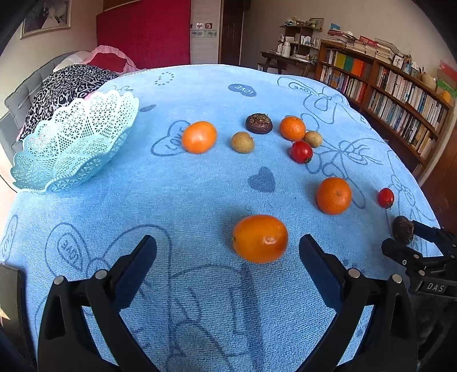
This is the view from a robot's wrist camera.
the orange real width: 0.040 metres
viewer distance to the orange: 0.113 metres
